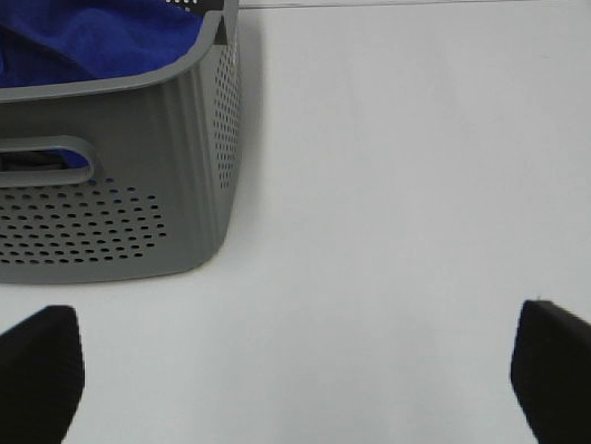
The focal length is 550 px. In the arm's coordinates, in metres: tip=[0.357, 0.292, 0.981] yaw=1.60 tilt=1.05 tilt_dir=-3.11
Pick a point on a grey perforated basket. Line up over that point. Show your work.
Grey perforated basket: pixel (142, 213)
Spot straight below the gripper: below the picture
Gap right in the picture ≈ -0.095 m
Gap up in the picture ≈ 0.163 m
Picture right, in the arm's axes = (cos(yaw), sin(yaw)) = (cos(1.60), sin(1.60)) = (-0.029, 1.000)
Picture up, in the arm's axes = (-sin(yaw), cos(yaw)) = (-1.000, -0.029)
Move = gap right × picture right + gap up × picture up = -0.095 × (-0.029, 1.000) + 0.163 × (-1.000, -0.029) = (-0.160, -0.100) m
Goal = tip + move = (0.357, 0.292) + (-0.160, -0.100) = (0.197, 0.192) m
Distance to move = √((-0.160)² + (-0.100)²) = 0.189 m
Lined up before moving (within 0.02 m)? 0.189 ≥ 0.02, so no
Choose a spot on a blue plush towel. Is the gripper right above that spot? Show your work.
Blue plush towel: pixel (52, 20)
Spot straight below the gripper: below the picture
Gap right in the picture ≈ -0.205 m
Gap up in the picture ≈ 0.366 m
Picture right, in the arm's axes = (cos(yaw), sin(yaw)) = (cos(1.60), sin(1.60)) = (-0.029, 1.000)
Picture up, in the arm's axes = (-sin(yaw), cos(yaw)) = (-1.000, -0.029)
Move = gap right × picture right + gap up × picture up = -0.205 × (-0.029, 1.000) + 0.366 × (-1.000, -0.029) = (-0.360, -0.216) m
Goal = tip + move = (0.357, 0.292) + (-0.360, -0.216) = (-0.003, 0.076) m
Distance to move = √((-0.360)² + (-0.216)²) = 0.420 m
Lined up (within 0.02 m)? 0.420 ≥ 0.02, so no
